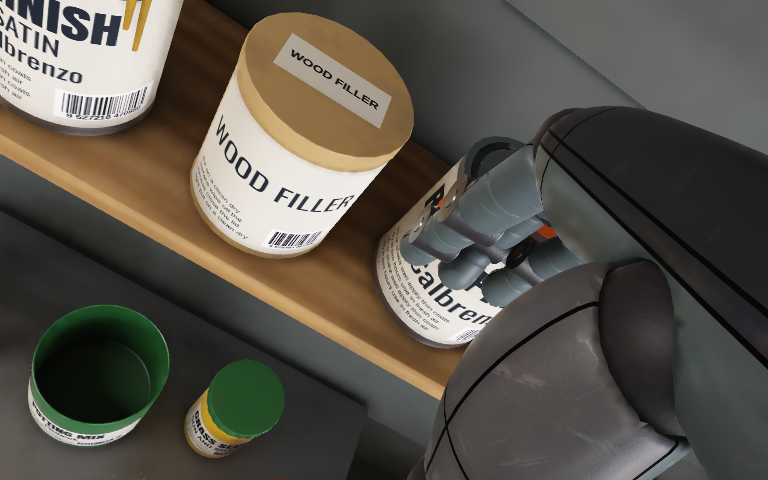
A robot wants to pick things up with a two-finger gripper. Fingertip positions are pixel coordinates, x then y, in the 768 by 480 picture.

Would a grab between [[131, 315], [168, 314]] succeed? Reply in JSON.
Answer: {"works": false, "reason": "finger_hits_object"}

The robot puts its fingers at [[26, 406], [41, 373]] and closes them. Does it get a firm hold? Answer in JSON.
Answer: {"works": false, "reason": "finger_hits_object"}

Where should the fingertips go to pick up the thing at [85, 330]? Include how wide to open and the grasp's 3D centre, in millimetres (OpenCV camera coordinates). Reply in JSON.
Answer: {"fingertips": [[10, 361], [56, 368]], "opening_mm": 48, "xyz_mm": [-412, 148, 680]}

